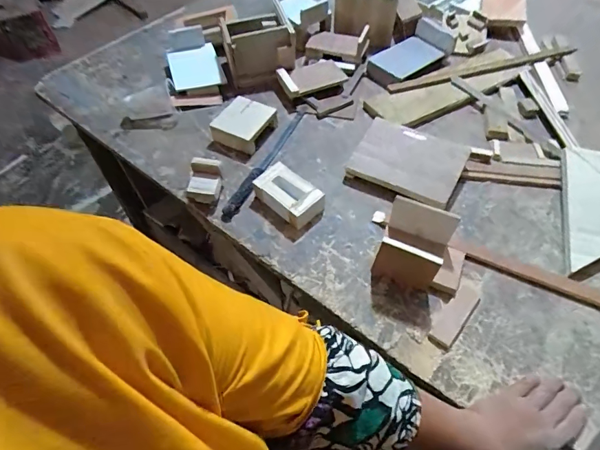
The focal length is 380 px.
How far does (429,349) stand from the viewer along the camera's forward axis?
1.679 feet

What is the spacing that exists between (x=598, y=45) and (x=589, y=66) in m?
0.098

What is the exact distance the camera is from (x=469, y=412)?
449 millimetres

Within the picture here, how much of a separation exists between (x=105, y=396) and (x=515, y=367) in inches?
19.82

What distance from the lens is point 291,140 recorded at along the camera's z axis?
2.473 ft

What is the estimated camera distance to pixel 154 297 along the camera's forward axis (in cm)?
19.6

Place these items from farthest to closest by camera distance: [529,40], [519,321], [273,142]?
1. [529,40]
2. [273,142]
3. [519,321]

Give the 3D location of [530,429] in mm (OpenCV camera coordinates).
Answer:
(256, 227, 426)

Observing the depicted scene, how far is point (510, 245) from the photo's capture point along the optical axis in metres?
0.604

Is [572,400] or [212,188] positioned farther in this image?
[212,188]

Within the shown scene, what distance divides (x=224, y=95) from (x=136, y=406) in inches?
29.77

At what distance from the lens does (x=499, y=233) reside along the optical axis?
61.7 centimetres

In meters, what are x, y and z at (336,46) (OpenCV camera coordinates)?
(0.085, -0.413, 0.886)

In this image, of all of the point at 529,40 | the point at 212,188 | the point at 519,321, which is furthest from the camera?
the point at 529,40

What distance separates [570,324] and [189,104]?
2.571 feet

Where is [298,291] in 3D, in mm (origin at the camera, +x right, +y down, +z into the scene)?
(-3, 100, 578)

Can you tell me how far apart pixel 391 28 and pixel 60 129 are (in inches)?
76.51

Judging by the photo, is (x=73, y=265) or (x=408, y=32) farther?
(x=408, y=32)

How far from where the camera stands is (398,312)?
53.6 cm

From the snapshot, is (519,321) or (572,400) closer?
(572,400)

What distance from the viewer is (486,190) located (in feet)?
2.177

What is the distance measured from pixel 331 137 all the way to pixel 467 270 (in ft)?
1.164

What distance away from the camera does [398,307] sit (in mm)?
540
